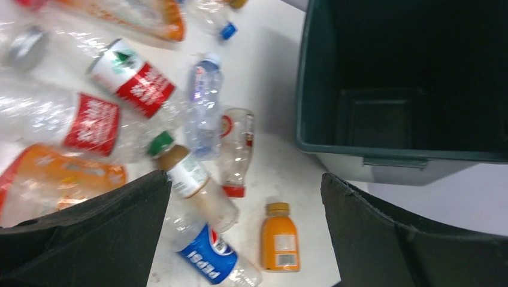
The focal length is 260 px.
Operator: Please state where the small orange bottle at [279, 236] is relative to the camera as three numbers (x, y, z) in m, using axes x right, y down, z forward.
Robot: (0.046, 0.154, 0.443)
